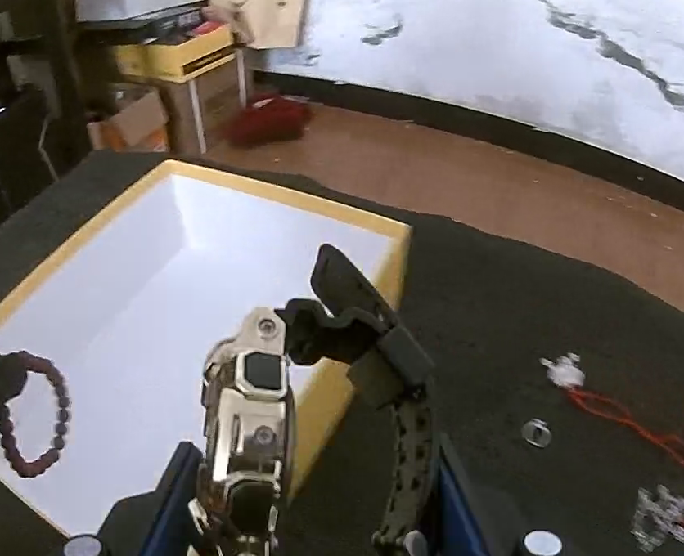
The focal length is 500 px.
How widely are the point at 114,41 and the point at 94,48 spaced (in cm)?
25.1

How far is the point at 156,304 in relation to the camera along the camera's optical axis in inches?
17.96

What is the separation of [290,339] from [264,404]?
0.017 meters

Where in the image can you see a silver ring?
[538,431]

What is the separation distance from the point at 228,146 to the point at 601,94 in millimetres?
1208

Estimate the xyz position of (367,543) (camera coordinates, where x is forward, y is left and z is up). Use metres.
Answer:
(0.310, -0.020, -0.181)

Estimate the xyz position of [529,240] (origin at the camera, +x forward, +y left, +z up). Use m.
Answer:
(1.273, -0.500, 0.106)

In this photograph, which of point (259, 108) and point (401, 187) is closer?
point (401, 187)

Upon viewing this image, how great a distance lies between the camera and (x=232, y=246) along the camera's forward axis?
19.21 inches

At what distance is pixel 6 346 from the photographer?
32.5 cm

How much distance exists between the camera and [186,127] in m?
1.409

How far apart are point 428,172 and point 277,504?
58.16 inches

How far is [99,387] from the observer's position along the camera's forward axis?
38.6cm

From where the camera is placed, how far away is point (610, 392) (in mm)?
402

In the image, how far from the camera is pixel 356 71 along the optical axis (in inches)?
65.28

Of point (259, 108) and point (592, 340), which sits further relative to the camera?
point (259, 108)

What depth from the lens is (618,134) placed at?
1409 millimetres
